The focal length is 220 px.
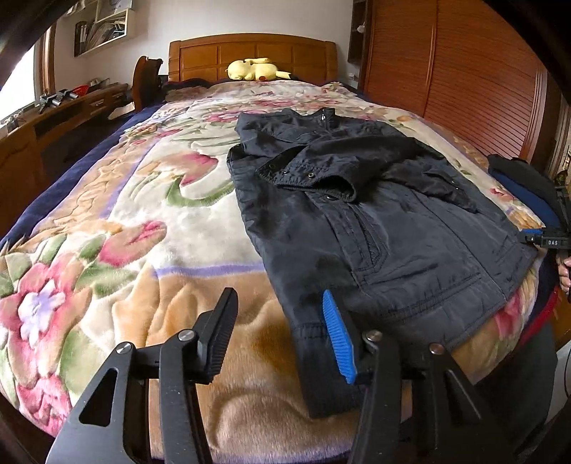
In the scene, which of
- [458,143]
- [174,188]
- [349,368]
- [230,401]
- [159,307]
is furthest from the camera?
[458,143]

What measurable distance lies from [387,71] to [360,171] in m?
1.479

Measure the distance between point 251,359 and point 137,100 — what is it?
1299mm

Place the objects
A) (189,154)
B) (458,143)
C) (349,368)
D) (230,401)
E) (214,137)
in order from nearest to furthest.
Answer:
(349,368), (230,401), (189,154), (214,137), (458,143)

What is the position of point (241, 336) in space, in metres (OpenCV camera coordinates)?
(-0.023, 0.057, 0.122)

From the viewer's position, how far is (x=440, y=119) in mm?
798

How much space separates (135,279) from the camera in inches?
6.09

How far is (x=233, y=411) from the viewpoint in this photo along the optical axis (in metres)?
0.088

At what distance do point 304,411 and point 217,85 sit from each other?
5.342ft

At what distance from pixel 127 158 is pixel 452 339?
605 millimetres

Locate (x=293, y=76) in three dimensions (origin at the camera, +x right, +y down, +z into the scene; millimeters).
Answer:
(98, -1202, 1272)

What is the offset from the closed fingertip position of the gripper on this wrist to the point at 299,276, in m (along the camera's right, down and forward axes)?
(0.012, -0.013, 0.006)

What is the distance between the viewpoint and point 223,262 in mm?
182

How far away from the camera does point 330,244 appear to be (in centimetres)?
18.7

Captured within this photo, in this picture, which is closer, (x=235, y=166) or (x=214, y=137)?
(x=235, y=166)

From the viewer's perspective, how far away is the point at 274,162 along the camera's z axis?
0.302 meters

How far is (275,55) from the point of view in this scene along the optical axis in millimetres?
1315

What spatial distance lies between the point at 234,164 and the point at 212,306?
0.778ft

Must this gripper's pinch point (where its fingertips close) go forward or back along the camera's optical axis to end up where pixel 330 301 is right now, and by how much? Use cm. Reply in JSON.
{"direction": "back", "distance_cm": 3.1}

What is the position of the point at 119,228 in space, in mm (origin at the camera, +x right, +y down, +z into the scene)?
(-195, -16, 215)

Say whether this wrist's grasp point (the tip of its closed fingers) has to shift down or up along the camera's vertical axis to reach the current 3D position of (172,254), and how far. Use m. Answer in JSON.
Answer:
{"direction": "up", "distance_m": 0.023}

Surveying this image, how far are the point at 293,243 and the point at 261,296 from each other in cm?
5.2

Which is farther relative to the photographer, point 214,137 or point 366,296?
point 214,137

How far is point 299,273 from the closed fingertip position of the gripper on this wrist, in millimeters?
21

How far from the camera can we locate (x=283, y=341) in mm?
124

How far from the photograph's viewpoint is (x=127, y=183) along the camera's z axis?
300 millimetres

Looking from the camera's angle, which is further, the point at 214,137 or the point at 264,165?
the point at 214,137
